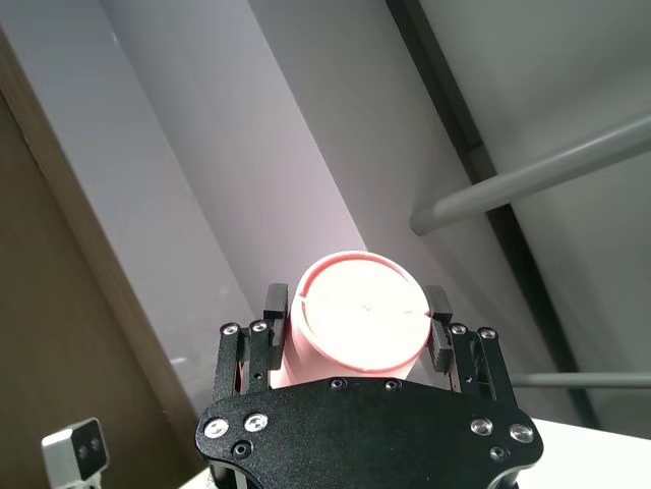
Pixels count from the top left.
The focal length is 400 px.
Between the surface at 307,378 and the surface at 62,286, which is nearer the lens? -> the surface at 307,378
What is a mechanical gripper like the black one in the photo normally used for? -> Grasping and holding objects
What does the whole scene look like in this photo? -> A black robotic gripper holds a pinkish, round-ended object between its two fingers. Behind it are pale grey and white surfaces, grey bars and a dark strip, with a brown panel on the left. A small white device with a dark front is in the lower left corner.
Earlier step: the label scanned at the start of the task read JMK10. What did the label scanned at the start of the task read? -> The scanned label read JMK10.
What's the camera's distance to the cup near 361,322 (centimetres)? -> about 15.0 centimeters
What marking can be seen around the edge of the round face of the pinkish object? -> It has a raised circular rim around its edge.
